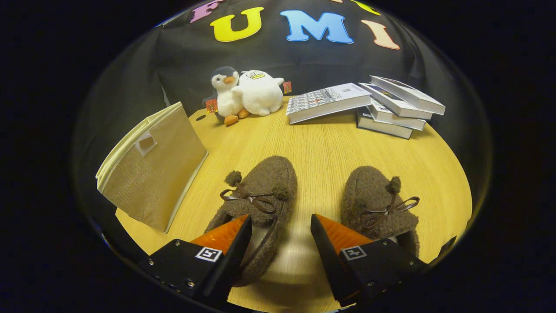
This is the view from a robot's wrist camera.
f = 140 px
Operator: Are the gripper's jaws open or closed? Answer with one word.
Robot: Open
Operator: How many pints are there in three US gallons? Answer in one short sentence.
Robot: There are 24 US pints in three US gallons.
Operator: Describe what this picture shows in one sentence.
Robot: A gripper reaches toward a pair of shoes on a wooden surface, with plush toys, a pile of books and colourful letters behind them.
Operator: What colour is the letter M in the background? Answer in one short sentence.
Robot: The letter M is blue.
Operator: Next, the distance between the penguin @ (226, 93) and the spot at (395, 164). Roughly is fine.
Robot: around 0.51 meters
